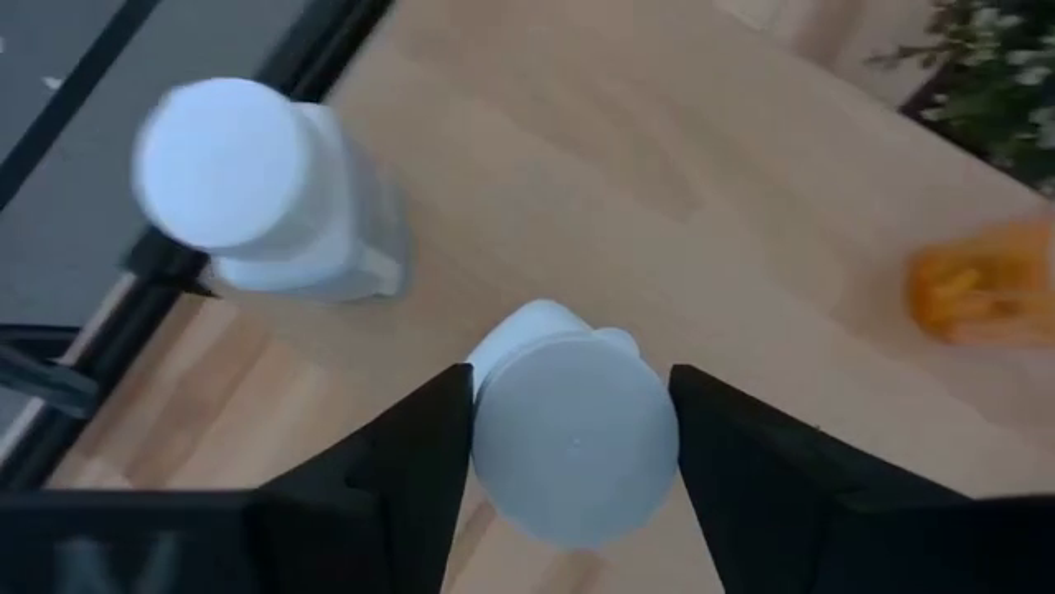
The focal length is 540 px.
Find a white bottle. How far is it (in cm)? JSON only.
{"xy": [261, 188], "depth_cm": 11.6}
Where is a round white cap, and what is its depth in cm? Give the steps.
Location: (577, 421)
Edge pixels: (530, 348), (622, 533)
Apparent size = √((622 - 530)² + (533 - 348)²) = 207 px
Actual size ≈ 3.8 cm
Distance = focal length × actual size / apparent size = 540 × 3.8 / 207 = 9.9 cm
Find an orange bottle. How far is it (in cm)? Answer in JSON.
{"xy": [979, 278], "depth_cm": 16.9}
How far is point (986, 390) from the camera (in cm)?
18.9
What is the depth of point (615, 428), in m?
0.10
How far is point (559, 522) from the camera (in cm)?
9.8
